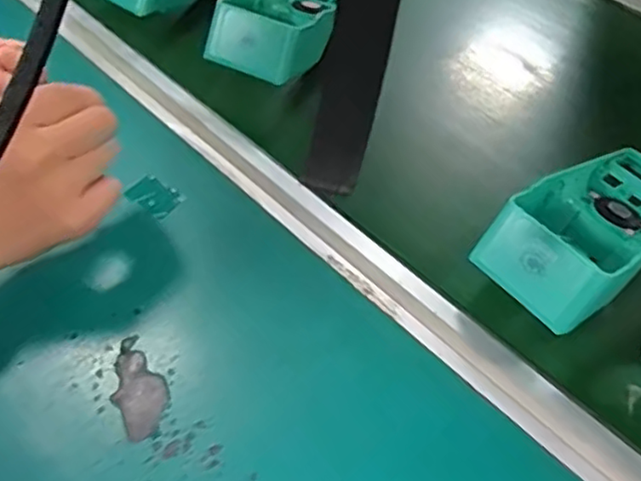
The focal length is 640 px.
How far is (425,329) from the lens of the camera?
1.284 ft

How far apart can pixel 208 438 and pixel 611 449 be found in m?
0.224

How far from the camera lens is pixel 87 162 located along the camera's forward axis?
1.248 feet

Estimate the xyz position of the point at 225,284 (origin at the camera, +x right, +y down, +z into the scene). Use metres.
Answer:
(-0.060, 0.028, 0.409)

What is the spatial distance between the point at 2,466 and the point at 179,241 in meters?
0.167

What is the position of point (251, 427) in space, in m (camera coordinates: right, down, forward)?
(-0.037, 0.103, 0.350)

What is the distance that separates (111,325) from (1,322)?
0.216ft

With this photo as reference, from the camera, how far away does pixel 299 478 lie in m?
0.334

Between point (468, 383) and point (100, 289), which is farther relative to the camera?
point (100, 289)

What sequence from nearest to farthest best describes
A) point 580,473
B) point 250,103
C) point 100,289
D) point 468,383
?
point 580,473 → point 468,383 → point 100,289 → point 250,103

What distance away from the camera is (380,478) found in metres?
0.335

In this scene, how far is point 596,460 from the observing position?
337 mm

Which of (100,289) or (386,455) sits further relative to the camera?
(100,289)

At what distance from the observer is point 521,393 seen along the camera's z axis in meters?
0.362

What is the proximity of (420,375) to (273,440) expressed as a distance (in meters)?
0.094

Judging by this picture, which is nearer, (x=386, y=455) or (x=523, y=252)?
(x=386, y=455)

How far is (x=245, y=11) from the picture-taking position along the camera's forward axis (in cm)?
55.4

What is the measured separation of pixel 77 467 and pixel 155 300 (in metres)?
0.108

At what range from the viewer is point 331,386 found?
1.204 ft

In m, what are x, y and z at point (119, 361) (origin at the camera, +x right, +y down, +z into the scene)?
(-0.116, 0.071, 0.379)

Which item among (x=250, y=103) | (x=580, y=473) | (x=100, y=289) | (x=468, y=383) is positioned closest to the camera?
(x=580, y=473)

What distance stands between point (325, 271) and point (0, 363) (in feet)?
0.652

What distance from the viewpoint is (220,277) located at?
41.3cm
